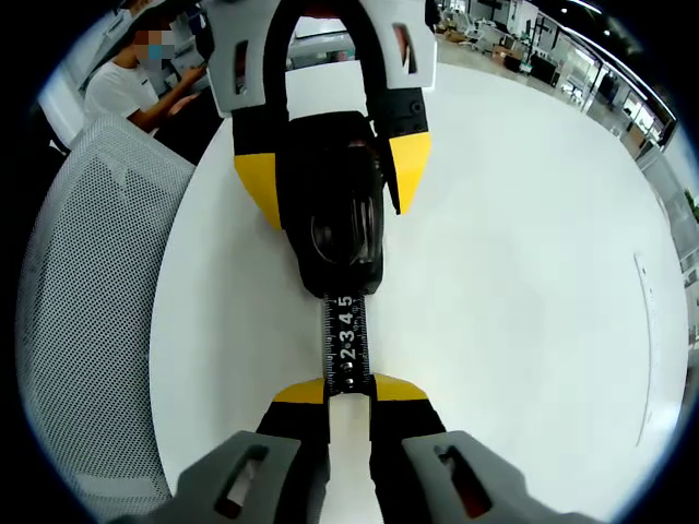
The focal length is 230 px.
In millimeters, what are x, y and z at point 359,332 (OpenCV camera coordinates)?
(4, 34, 122)

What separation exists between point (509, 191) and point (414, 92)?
0.15 m

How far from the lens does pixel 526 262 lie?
0.14 meters

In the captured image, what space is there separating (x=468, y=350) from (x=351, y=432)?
0.09m

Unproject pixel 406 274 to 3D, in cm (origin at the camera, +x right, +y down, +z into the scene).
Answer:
(3.4, 0.3, 14.5)

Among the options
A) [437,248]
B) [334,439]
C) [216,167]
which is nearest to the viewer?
[334,439]

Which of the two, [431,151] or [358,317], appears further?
[431,151]

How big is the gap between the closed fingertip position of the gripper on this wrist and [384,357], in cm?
1.8

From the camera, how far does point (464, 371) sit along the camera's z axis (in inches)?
4.70

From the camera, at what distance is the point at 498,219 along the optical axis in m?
0.15

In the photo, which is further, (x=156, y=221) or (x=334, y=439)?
(x=156, y=221)

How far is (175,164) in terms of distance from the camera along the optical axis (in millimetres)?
199

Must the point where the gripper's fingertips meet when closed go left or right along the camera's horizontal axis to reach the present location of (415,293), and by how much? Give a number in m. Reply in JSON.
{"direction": "right", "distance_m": 0.035}

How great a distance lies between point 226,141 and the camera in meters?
0.23

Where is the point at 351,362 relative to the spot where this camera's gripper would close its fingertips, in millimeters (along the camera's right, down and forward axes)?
(-5, -13, -10)

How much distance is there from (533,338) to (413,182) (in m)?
0.13

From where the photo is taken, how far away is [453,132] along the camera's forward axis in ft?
0.65

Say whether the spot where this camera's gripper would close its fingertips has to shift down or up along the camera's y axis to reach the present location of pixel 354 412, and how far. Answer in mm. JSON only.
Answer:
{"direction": "down", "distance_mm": 21}

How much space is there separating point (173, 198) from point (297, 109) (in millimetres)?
187

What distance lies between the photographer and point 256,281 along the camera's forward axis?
152 millimetres

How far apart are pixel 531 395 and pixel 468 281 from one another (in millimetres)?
98

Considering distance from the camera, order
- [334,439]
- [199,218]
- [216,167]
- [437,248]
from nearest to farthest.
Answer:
[334,439] → [437,248] → [199,218] → [216,167]

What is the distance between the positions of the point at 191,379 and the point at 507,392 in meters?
0.22

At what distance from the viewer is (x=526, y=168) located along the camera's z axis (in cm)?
17.6

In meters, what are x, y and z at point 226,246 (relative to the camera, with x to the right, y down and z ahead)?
(-0.101, -0.019, 0.165)

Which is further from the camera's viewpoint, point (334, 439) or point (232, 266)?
point (232, 266)

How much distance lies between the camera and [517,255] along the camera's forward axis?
143mm
